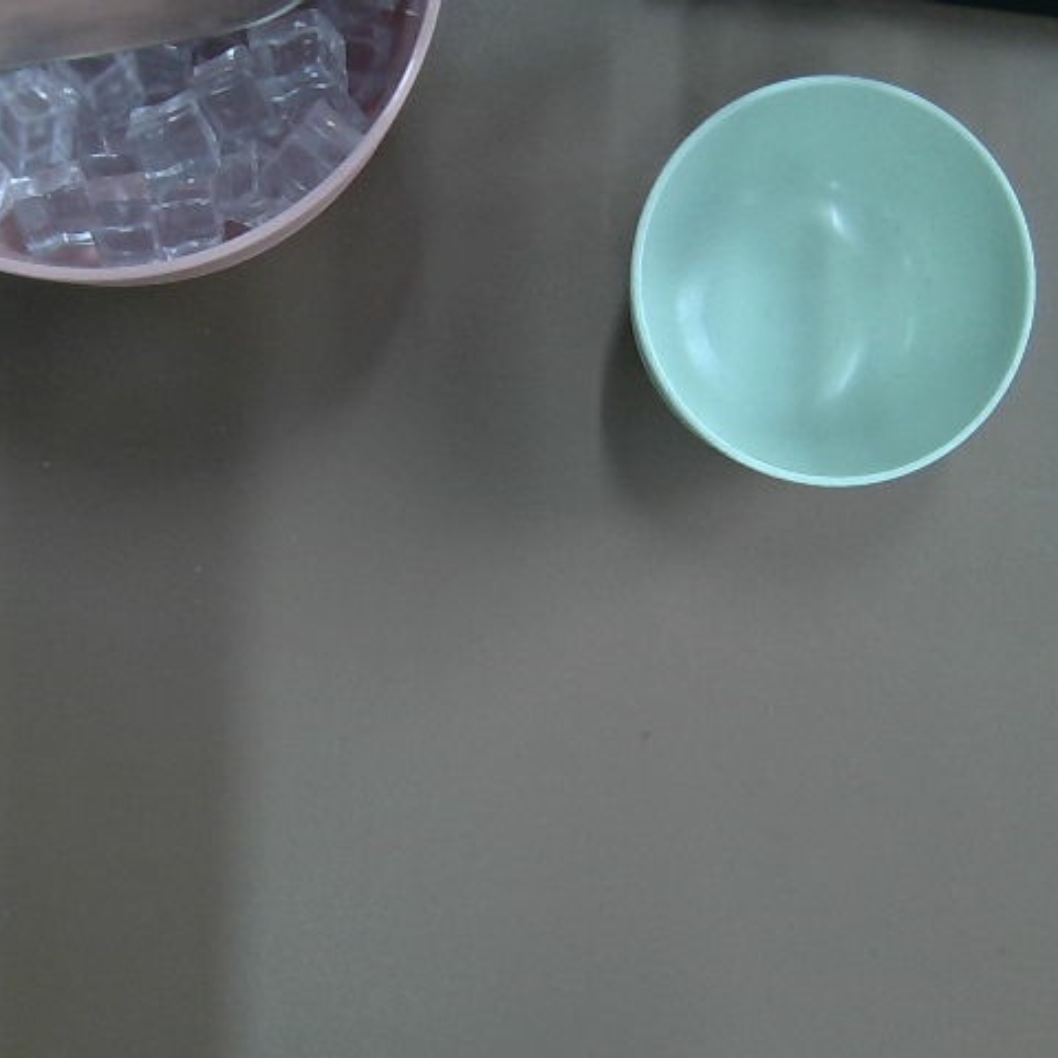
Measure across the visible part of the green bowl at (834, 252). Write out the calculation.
True size ≈ 13.3 cm
Edge pixels: (834, 78), (834, 483)
Apparent size = 483 − 78 = 405 px
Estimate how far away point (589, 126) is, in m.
0.386
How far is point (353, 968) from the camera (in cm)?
37.9
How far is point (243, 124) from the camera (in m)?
0.317
